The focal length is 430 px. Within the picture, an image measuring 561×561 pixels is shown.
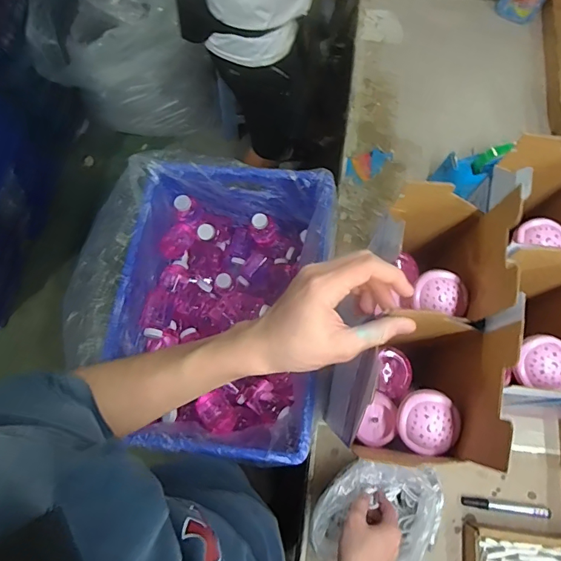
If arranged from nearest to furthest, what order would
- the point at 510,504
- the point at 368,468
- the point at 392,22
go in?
the point at 368,468, the point at 510,504, the point at 392,22

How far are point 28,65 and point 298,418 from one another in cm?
159.4

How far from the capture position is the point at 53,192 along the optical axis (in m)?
1.671

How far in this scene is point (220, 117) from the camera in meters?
1.758

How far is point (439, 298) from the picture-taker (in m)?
0.412

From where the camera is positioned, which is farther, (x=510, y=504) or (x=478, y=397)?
(x=510, y=504)

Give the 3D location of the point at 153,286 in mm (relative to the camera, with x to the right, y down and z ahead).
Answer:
(-248, 11, 861)

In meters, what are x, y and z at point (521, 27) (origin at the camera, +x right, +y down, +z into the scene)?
(0.559, -0.587, 0.958)

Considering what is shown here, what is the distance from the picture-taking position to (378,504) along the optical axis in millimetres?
618

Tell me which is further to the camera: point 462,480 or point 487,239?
point 462,480

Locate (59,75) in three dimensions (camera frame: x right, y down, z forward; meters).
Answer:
(-0.777, -0.725, 1.527)

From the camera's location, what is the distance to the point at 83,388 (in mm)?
389

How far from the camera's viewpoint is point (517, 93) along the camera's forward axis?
917 millimetres

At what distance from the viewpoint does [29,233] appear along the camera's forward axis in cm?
164.5

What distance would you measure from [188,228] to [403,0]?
2.565 feet

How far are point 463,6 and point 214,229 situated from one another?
2.684 feet

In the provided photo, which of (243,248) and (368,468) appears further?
(243,248)

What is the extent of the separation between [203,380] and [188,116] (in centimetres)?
155.2

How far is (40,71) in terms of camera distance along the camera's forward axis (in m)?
1.505

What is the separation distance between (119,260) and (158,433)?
0.306 metres

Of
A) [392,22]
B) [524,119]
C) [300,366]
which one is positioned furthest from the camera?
[392,22]

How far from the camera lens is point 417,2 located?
1039 mm

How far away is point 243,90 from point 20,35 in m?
0.907
